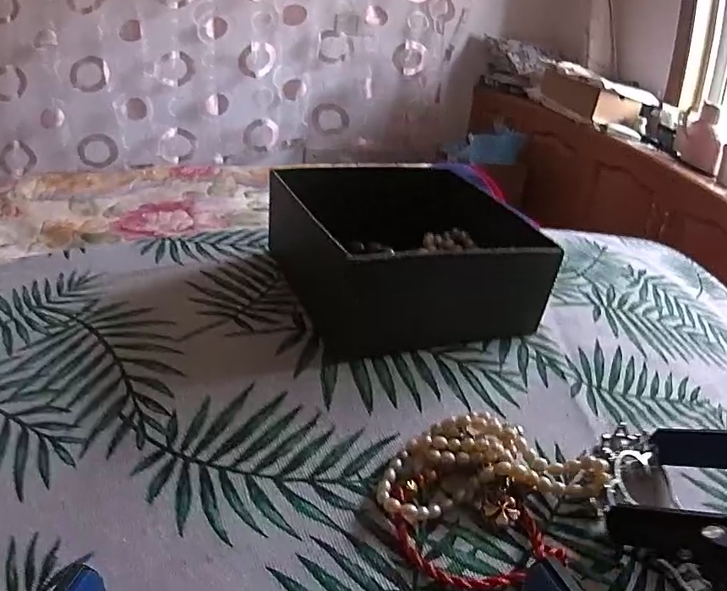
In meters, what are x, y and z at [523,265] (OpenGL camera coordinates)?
(0.081, 0.018, -0.258)

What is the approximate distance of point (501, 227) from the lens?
31.3 cm

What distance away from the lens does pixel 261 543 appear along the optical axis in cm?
15.8

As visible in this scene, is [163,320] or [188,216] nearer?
[163,320]

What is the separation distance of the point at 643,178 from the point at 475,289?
4.957 ft

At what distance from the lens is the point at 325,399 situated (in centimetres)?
22.4

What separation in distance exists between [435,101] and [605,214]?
93.0cm

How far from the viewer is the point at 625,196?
1.540 metres

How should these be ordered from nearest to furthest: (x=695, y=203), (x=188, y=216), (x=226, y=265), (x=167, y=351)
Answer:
(x=167, y=351) → (x=226, y=265) → (x=188, y=216) → (x=695, y=203)

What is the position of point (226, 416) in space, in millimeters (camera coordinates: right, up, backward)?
(-57, -50, -208)

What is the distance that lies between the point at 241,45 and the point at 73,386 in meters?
1.949

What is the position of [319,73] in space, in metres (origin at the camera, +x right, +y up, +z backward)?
(-0.157, 0.919, -1.989)

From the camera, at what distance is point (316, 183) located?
0.325 metres

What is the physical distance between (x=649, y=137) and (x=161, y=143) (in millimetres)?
1835

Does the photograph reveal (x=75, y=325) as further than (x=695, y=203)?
No

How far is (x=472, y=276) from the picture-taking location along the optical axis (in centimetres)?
24.8

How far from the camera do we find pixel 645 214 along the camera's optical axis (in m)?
1.468

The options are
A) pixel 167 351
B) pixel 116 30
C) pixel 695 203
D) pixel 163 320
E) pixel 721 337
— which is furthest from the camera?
pixel 116 30

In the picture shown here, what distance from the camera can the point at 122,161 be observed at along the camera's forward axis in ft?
6.166

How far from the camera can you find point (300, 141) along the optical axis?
83.60 inches

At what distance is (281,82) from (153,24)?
1.837 ft

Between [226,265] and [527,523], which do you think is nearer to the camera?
[527,523]

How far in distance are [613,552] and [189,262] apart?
0.286m
